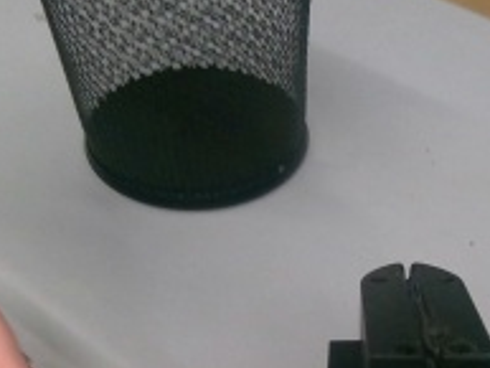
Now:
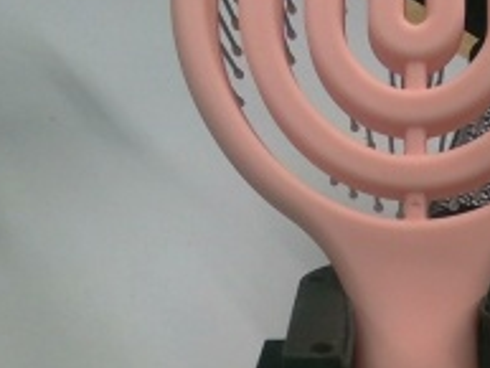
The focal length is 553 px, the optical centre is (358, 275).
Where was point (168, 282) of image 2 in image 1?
out of view
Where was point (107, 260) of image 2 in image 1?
out of view
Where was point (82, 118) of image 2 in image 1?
out of view
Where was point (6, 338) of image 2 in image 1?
out of view
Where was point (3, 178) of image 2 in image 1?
out of view
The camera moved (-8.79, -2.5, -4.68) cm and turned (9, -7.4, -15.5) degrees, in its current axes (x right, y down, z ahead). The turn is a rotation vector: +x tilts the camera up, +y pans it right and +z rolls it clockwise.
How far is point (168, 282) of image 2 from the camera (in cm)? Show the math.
In image 1: out of view, so can't triangulate
Depth ≈ 22.7 cm
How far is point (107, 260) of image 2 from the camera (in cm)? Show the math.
In image 1: out of view, so can't triangulate
Depth ≈ 22.9 cm
